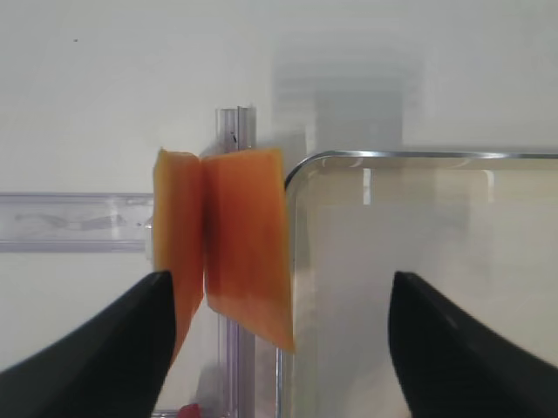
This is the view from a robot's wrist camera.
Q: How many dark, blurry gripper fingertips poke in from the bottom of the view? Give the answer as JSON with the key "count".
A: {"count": 2}
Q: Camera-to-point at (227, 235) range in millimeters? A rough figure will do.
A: 200 millimetres
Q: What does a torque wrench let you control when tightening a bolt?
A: How much turning force is applied
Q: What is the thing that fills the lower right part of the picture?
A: A pale, tray-like shape with a shiny rim
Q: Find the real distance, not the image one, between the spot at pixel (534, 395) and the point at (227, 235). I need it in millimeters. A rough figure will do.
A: 151 millimetres
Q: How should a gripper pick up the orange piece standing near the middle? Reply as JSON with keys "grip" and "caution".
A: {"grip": "pinch it lightly near its top edge", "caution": "lift slowly and avoid bumping the shiny rim beside it"}
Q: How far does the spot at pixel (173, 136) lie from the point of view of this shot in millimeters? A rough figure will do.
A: 251 millimetres
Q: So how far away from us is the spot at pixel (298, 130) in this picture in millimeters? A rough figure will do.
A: 253 millimetres
